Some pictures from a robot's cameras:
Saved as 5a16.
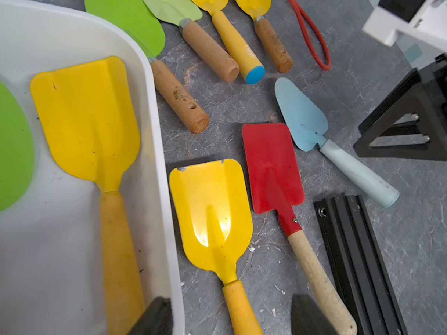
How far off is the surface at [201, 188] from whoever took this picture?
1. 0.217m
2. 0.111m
1

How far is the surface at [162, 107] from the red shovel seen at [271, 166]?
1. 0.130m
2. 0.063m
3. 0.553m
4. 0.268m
1

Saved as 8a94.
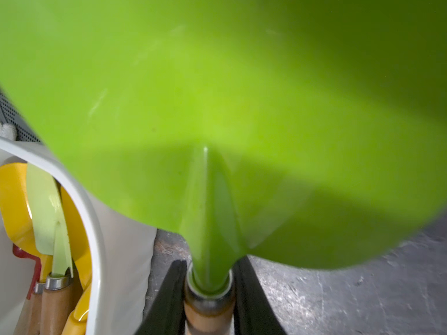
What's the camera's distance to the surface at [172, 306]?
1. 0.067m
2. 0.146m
1

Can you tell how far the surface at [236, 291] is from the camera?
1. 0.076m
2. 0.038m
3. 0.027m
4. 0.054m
1

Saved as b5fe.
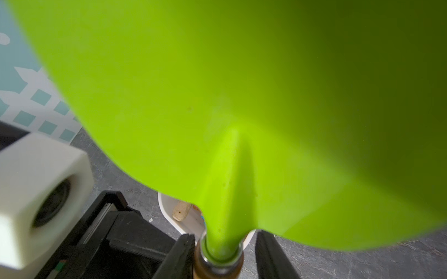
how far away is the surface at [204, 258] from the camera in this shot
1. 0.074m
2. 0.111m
1

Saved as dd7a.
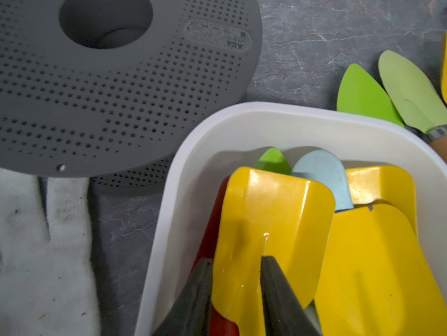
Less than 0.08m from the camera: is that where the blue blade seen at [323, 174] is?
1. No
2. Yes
1

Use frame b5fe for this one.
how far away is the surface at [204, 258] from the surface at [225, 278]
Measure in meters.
0.011m

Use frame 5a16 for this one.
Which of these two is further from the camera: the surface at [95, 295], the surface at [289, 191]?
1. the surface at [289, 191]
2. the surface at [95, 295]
1

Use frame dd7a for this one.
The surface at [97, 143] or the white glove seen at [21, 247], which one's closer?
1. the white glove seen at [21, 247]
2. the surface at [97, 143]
2

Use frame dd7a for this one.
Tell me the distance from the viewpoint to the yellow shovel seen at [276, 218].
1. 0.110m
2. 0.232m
1

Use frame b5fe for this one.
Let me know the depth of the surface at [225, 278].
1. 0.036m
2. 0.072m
2

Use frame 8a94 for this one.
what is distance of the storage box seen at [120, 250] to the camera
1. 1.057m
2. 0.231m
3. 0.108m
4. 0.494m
3

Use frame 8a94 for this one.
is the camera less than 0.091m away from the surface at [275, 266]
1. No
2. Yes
1

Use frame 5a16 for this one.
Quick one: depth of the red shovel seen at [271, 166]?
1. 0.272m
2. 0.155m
1

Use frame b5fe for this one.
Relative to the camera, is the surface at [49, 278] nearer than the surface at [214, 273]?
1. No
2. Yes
1

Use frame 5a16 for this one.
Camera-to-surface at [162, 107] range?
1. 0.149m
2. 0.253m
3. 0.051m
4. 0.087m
2

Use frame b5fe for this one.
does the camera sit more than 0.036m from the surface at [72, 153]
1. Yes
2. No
1

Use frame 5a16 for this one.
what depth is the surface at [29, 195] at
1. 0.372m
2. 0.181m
2

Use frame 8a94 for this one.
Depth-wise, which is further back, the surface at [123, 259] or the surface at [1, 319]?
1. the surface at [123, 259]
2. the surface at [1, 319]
2

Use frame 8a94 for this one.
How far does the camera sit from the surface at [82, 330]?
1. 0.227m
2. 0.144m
2

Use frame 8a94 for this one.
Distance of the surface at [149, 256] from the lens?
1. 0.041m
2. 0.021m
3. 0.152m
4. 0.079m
3

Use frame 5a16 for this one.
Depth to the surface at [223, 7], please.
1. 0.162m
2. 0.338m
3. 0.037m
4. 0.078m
2

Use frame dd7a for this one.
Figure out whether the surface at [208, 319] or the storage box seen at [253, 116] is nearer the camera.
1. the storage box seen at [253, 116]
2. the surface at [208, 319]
2

